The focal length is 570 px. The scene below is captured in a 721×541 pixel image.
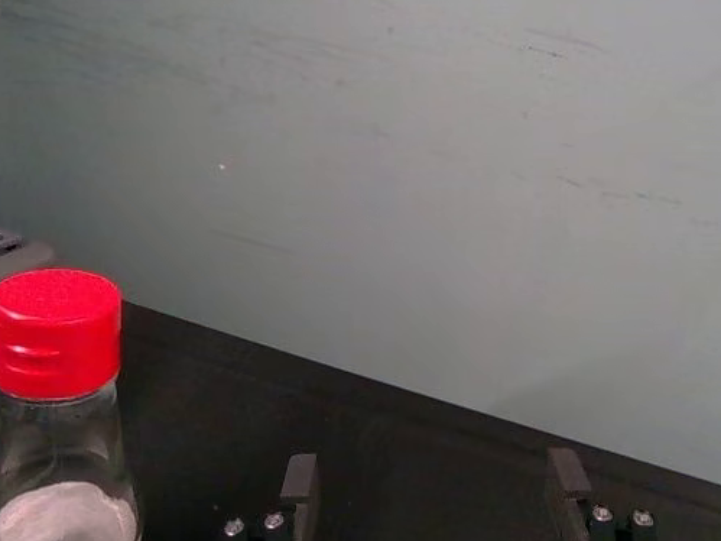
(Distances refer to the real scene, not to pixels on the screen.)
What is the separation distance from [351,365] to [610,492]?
436 millimetres

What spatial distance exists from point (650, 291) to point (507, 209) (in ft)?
0.639

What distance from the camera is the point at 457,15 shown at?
59.7 cm

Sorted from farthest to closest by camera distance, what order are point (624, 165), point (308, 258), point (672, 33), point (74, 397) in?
point (308, 258), point (624, 165), point (672, 33), point (74, 397)

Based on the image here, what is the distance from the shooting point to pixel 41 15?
2.321ft

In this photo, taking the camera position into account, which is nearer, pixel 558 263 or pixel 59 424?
pixel 59 424

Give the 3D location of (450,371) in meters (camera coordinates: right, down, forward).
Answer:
(0.119, 0.132, 0.748)

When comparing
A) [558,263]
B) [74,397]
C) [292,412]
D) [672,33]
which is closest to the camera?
[74,397]

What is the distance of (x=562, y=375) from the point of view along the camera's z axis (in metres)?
0.712

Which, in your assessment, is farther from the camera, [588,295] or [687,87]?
[588,295]

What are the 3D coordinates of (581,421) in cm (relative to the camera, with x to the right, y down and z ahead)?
(28.9, 19.7, 72.9)

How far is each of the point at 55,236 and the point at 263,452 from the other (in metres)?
0.615

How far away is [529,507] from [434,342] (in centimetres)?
38.5

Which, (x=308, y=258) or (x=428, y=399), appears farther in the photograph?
(x=308, y=258)

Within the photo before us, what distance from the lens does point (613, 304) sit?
26.19 inches

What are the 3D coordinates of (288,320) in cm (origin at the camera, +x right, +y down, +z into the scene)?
(-9.7, 6.7, 77.7)

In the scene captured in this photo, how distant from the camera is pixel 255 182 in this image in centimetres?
71.9

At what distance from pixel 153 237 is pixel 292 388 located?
1.508 feet

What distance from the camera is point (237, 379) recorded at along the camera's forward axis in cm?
40.2

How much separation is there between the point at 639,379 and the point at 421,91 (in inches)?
17.38

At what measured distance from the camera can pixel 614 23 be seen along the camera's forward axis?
1.846 feet

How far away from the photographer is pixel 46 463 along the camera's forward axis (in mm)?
161

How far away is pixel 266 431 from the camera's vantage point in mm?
364
